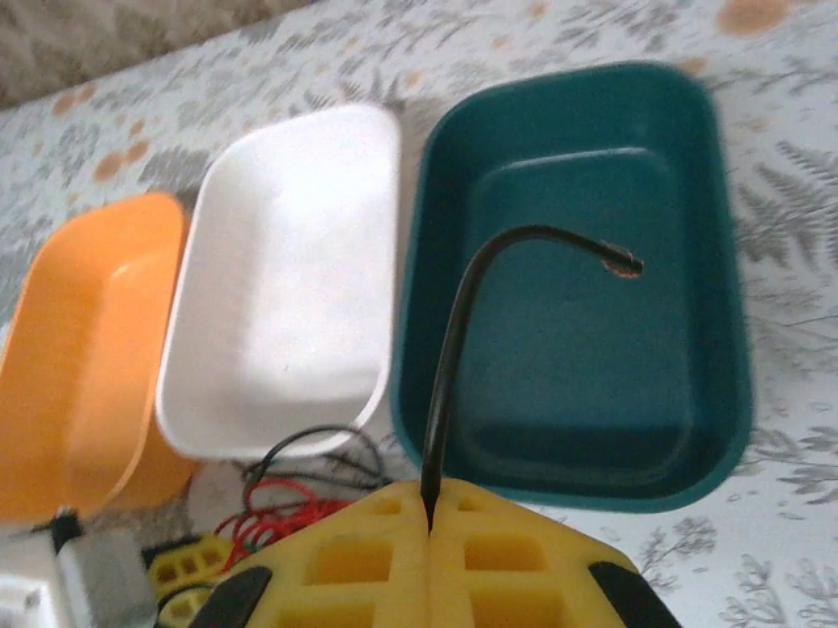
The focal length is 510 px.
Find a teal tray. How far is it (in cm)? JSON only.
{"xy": [733, 394], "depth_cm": 21.8}
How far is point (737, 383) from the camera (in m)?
0.213
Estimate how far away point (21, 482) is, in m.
0.370
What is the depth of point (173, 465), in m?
0.340
